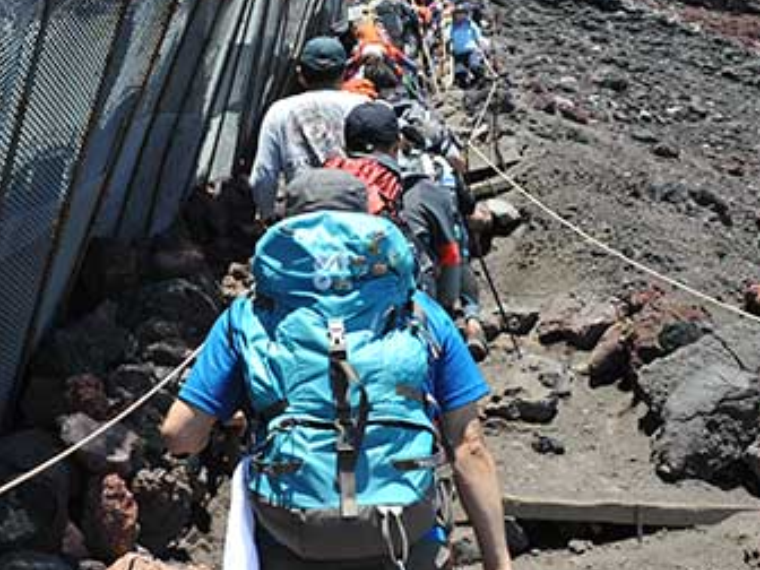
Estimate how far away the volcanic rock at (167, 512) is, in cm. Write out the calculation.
Edge pixels: (163, 463), (163, 553)
True size ≈ 34.6 cm
Size in pixels = 553 − 463 = 90 px
Focal length ≈ 1270 px
Depth = focal length × true size / size in pixels = 1270 × 34.6 / 90 = 488.2 cm
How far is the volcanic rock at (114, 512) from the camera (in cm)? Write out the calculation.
Edge pixels: (110, 472), (110, 562)
True size ≈ 32.1 cm
Size in pixels = 562 − 472 = 90 px
Depth = focal length × true size / size in pixels = 1270 × 32.1 / 90 = 453.0 cm
